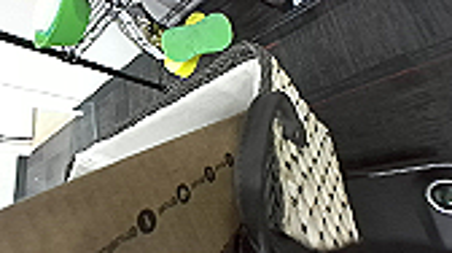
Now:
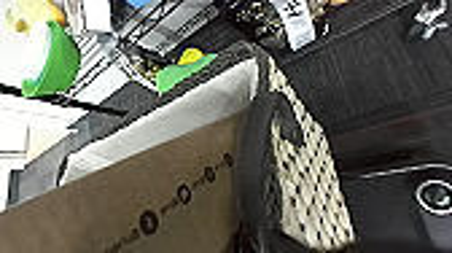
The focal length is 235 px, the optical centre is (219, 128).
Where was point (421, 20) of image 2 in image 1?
out of view
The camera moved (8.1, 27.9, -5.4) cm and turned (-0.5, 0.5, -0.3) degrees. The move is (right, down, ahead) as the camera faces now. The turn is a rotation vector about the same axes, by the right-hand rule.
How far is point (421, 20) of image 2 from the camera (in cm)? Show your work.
Same point in image 1: out of view, so can't triangulate
Depth by eye ≈ 57.6 cm
